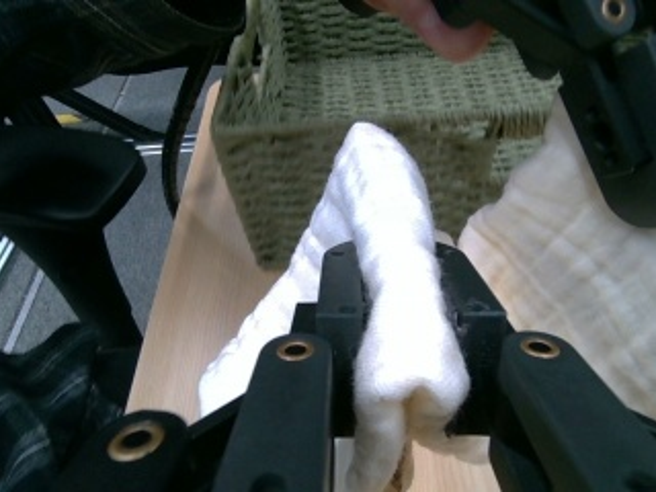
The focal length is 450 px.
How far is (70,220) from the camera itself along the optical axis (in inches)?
13.02

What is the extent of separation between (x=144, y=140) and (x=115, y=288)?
3.426 feet

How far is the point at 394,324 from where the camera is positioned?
0.07 meters

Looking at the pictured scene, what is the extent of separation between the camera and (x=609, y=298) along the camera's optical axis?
0.11 meters

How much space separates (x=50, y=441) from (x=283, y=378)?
314 millimetres

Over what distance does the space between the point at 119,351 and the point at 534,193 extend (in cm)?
38.6

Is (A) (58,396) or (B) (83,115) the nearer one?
(A) (58,396)

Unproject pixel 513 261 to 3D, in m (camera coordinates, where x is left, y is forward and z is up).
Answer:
(-0.057, 0.134, -0.005)

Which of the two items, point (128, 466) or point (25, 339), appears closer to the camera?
point (128, 466)

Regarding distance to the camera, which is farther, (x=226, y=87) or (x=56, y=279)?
(x=56, y=279)

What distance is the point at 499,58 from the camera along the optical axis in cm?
43.9

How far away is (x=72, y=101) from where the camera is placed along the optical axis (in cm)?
137.3

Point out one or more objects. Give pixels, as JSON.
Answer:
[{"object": "cloth", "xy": [394, 308]}]

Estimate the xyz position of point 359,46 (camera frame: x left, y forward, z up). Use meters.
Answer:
(-0.033, 0.453, 0.204)

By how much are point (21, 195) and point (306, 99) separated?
9.73 inches

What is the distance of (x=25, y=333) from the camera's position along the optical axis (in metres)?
1.08

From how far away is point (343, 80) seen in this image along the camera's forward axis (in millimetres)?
440

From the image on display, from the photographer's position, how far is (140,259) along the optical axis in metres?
1.17
